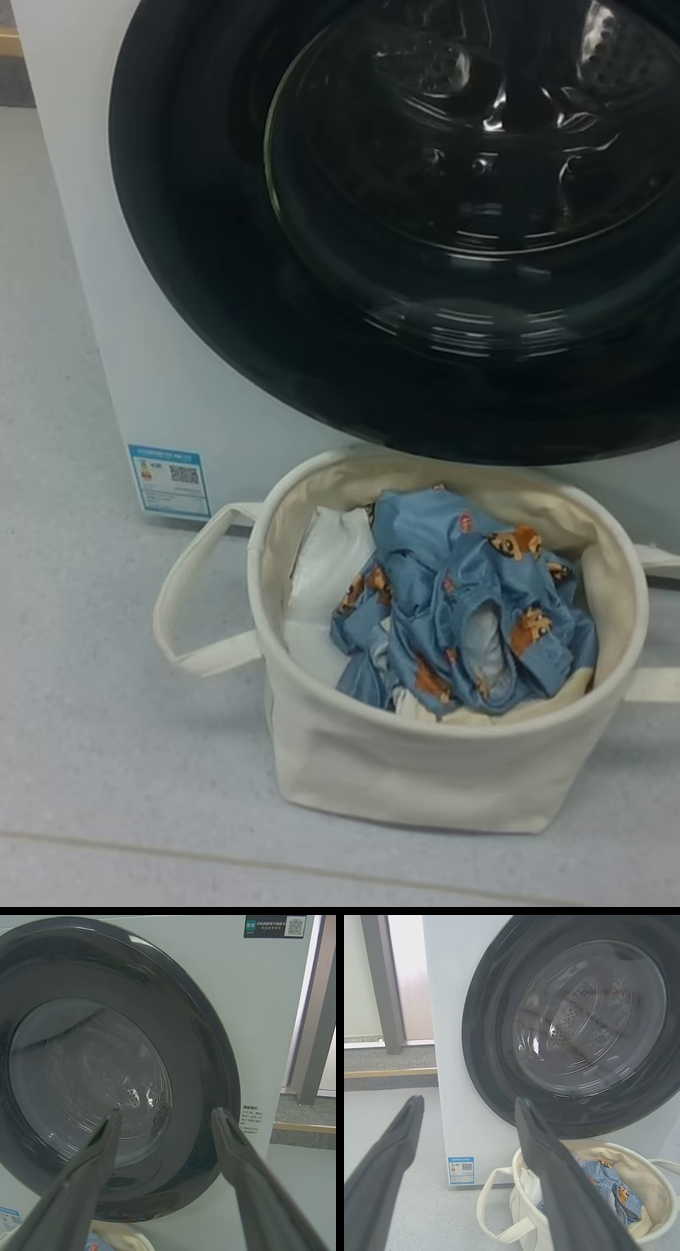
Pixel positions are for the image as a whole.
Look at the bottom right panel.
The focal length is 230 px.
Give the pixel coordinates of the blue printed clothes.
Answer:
[609, 1187]

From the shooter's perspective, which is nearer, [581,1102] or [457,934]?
[457,934]

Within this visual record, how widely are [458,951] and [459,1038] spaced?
0.155 metres

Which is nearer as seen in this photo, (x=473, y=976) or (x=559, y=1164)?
(x=559, y=1164)

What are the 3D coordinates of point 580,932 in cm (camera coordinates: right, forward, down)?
(11.4, 39.6, -25.4)

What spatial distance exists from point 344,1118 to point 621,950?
116.3 centimetres

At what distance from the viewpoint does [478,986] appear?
378mm

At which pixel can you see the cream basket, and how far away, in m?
(658, 1195), 0.518 m

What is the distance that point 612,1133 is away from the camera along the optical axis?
0.649m

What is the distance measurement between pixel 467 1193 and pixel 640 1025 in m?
0.630

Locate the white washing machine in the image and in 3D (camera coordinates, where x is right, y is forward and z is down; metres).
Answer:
(458,1055), at (-0.113, 0.469, -0.057)

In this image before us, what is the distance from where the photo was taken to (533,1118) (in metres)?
0.090

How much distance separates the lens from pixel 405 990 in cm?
121.5

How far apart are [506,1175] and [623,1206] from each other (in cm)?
28.4

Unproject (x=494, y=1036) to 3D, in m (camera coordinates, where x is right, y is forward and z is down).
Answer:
(-0.034, 0.451, -0.091)

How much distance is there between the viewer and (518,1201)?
49.6cm

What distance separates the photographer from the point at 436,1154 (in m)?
0.808

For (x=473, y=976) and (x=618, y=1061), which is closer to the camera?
(x=473, y=976)

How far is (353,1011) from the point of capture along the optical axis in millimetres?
1212

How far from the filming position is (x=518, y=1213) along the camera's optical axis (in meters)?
0.510
